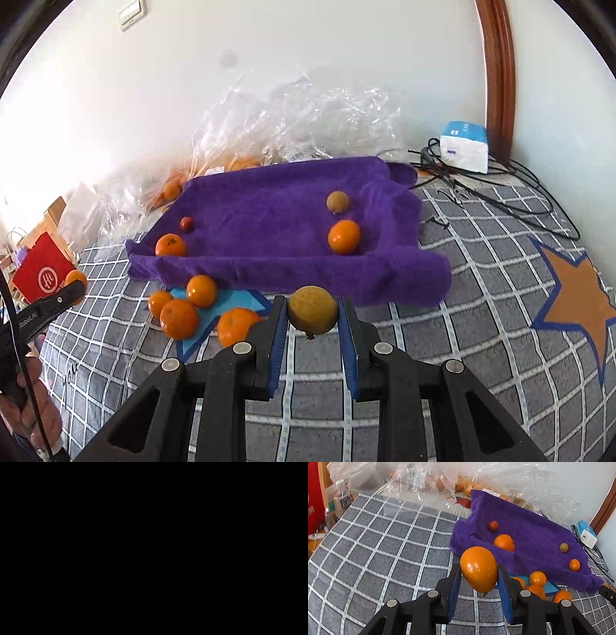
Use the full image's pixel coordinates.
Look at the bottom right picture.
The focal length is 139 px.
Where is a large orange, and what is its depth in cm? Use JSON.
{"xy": [479, 569], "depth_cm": 10.2}
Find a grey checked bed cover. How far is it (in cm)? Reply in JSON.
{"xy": [379, 552], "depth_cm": 17.6}
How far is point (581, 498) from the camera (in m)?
0.517
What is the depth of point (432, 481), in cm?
31.4
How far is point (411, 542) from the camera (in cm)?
21.4
